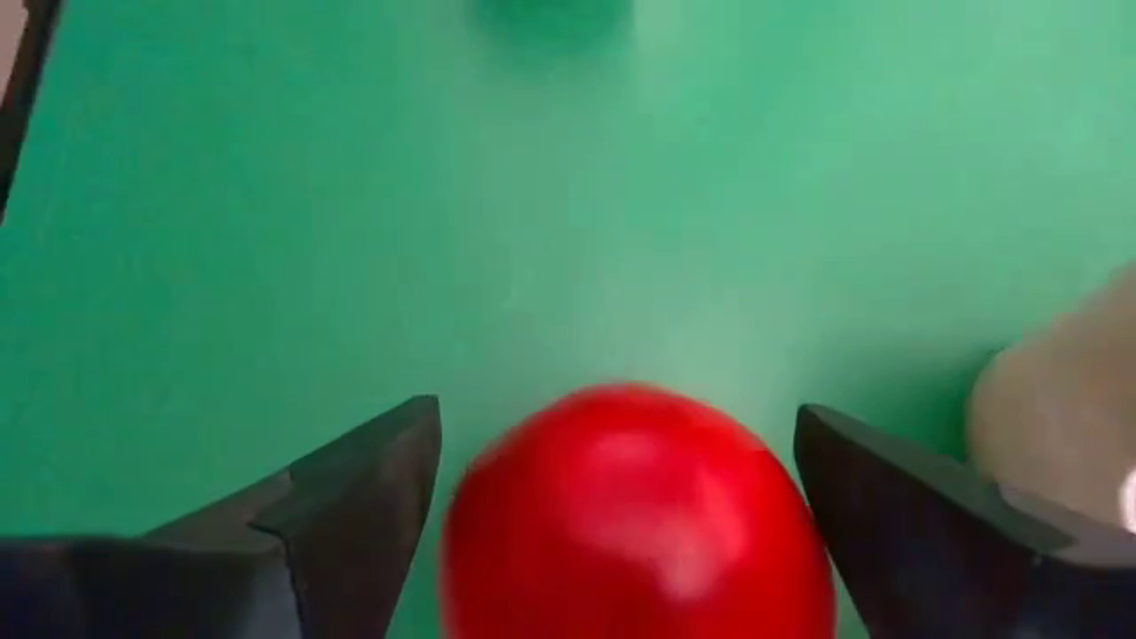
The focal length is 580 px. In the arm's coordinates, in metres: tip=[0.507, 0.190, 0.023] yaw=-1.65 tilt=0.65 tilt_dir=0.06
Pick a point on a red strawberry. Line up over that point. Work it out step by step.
Red strawberry: at (634, 515)
Spot straight below the gripper: (625, 421)
Offset right in the image ≈ 0.001 m
Offset up in the image ≈ -0.016 m
Image right, in the arm's axes = (cos(yaw), sin(yaw)) = (cos(-1.65), sin(-1.65)) = (-0.079, -0.997)
Image up, in the arm's axes = (-sin(yaw), cos(yaw)) = (0.997, -0.079)
Move = offset right × image right + offset up × image up = 0.001 × (-0.079, -0.997) + (-0.016) × (0.997, -0.079) = (-0.016, 0.000) m
Target = tip + move = (0.507, 0.190) + (-0.016, 0.000) = (0.491, 0.190) m
Length of the move = √((-0.016)² + 0.000²) = 0.016 m
Lined up already (within 0.02 m)? 0.016 < 0.02, so yes
